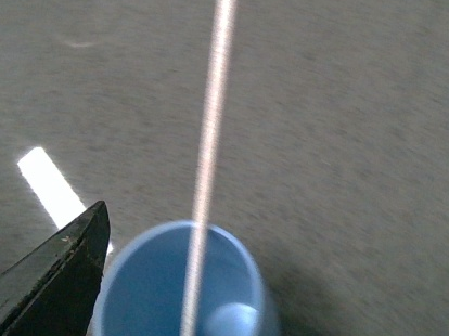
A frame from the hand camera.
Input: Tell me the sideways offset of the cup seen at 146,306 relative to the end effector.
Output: left 59 mm
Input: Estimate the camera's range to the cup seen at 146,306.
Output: about 228 mm
